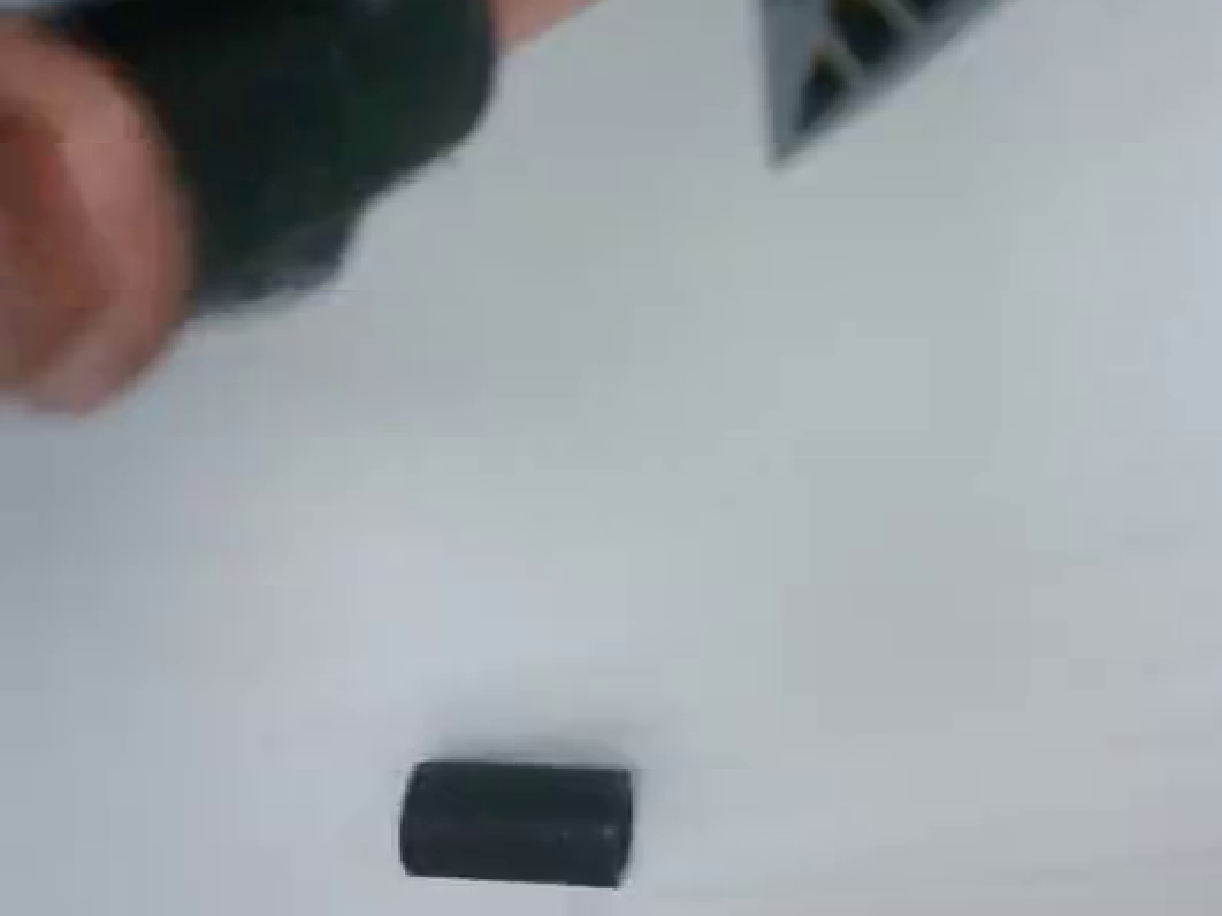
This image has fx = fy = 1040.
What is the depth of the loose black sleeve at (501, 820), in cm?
23.5
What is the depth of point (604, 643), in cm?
26.1
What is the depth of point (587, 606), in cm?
26.7
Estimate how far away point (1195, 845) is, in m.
0.23
